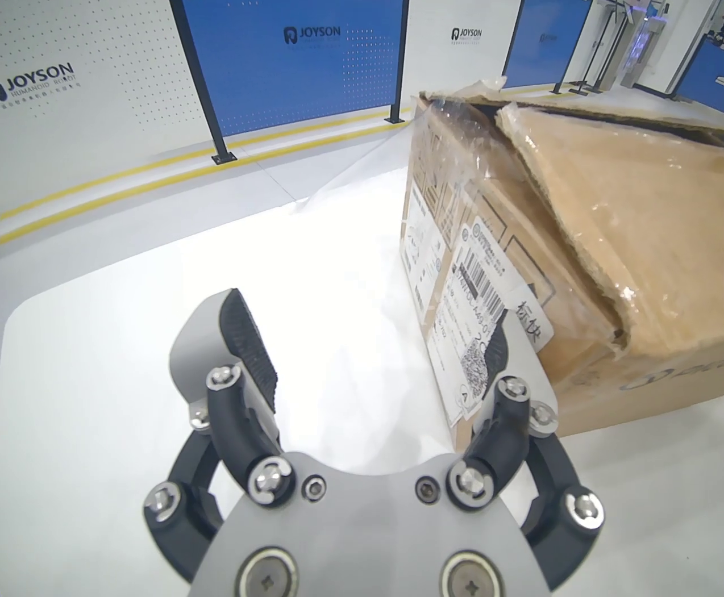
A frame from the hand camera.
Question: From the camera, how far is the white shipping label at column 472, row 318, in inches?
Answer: 5.8

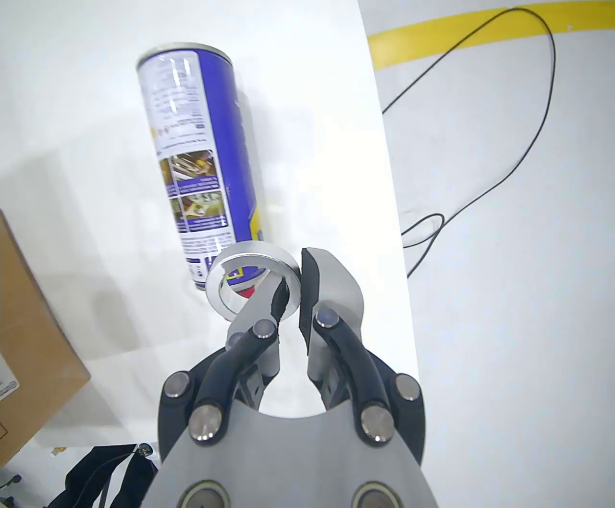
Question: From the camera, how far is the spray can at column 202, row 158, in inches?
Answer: 5.7

